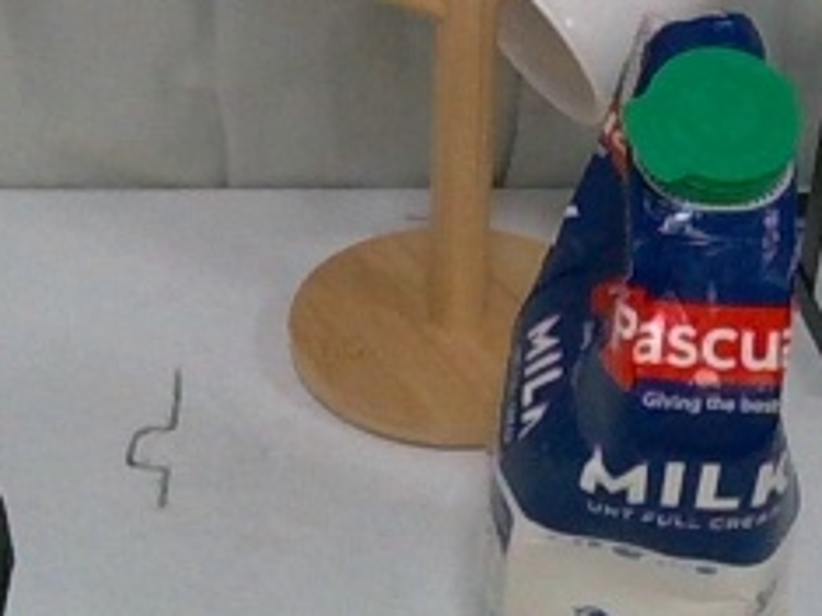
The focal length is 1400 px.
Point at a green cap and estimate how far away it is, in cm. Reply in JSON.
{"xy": [711, 127], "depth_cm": 26.1}
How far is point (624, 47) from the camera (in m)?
0.458
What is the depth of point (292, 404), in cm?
50.3
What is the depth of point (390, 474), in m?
0.472
